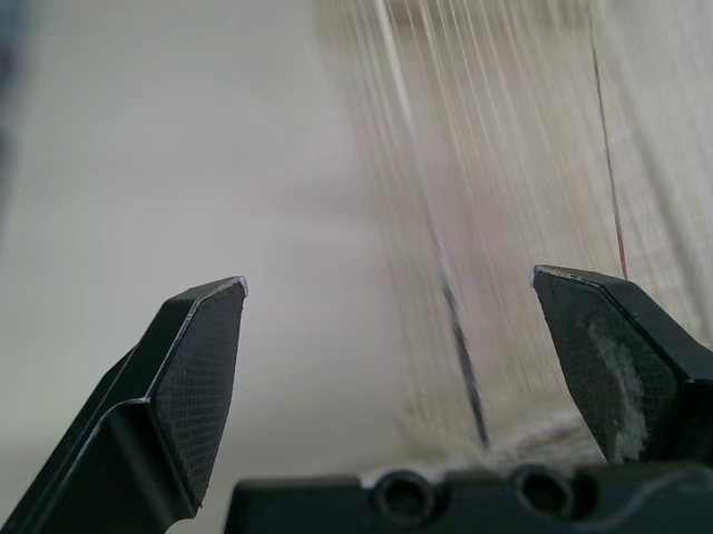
### Between pixel (212, 413) and pixel (400, 320), which is further from where the shot was taken?
a: pixel (400, 320) b: pixel (212, 413)
a

### What's the camera's distance to pixel (427, 79)?
a: 31 centimetres b: 21 centimetres
a

### Which is farther from the spot the photo was taken from, pixel (456, 147) or pixel (657, 431)?
a: pixel (456, 147) b: pixel (657, 431)
a

### So is pixel (520, 72) further from the camera than 10 centimetres, would you say?
a: Yes b: No
a

### What's the straight distance from pixel (657, 431) over to pixel (456, 147)?
a: 15 centimetres b: 27 centimetres
b

